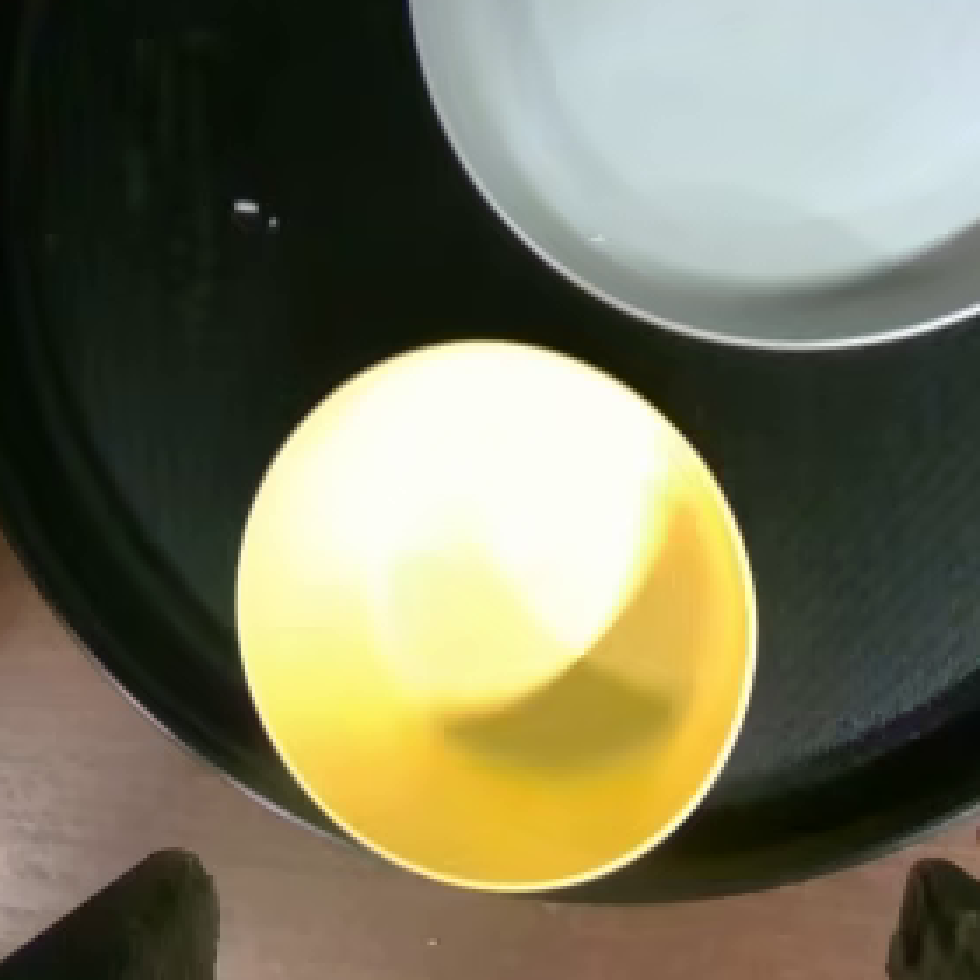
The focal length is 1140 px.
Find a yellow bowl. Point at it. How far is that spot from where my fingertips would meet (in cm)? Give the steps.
Where the fingertips would meet: at (544, 914), depth ≈ 9.5 cm
Yellow bowl: at (498, 610), depth ≈ 29.0 cm
Ahead = object depth - fingertip depth = 29.0 - 9.5 = 19.5 cm
Right of the fingertips ≈ -1.2 cm
Down from the fingertips ≈ -0.6 cm
Distance = sqrt(ahead^2 + right^2 + down^2) = sqrt(19.5^2 + (-1.2)^2 + (-0.6)^2) = 19.5 cm
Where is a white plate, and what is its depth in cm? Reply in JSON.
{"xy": [824, 92], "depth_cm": 26.6}
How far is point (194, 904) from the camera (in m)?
0.090
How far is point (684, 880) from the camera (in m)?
0.281
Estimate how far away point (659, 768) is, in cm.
26.3
